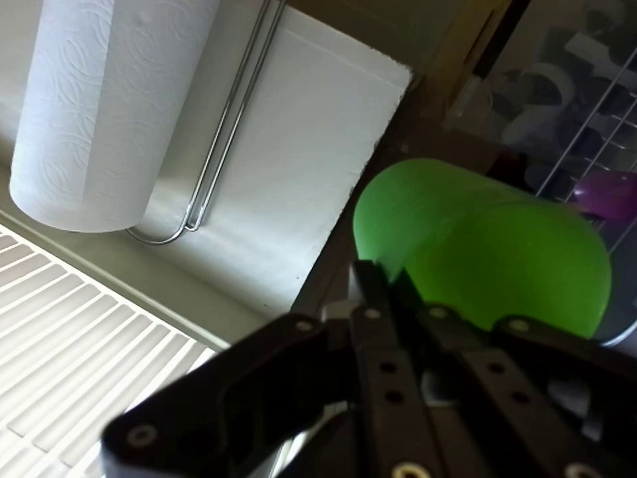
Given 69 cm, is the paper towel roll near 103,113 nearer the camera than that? yep
